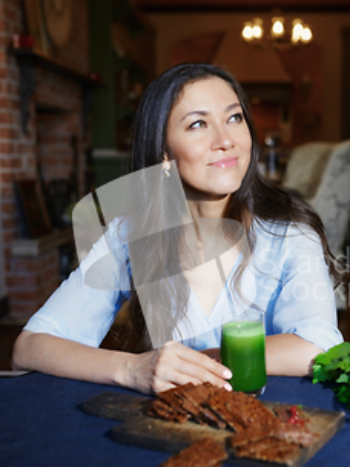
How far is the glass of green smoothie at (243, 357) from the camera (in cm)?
97.3
